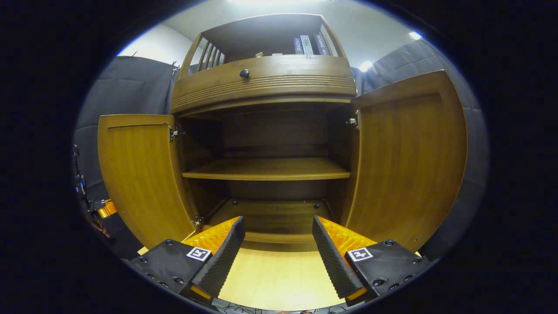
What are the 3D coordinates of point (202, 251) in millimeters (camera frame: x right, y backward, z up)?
(-48, -58, -64)

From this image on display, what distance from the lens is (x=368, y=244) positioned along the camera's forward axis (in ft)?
0.224

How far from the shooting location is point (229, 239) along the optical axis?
8.9 centimetres

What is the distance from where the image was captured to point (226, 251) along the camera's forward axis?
7.7 cm

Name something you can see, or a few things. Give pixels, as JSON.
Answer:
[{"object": "brown wooden shoe cabinet", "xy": [261, 82]}, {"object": "bare inner shelf", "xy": [266, 168]}, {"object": "dark knob", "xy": [244, 73]}]

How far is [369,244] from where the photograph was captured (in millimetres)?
67

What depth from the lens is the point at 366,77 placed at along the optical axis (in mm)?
805

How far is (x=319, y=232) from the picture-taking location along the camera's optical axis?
109 millimetres

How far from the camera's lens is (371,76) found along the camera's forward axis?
0.756 m

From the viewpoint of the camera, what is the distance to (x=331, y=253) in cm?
7.2

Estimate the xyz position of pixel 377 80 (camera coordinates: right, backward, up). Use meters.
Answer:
(0.770, -0.724, 0.713)
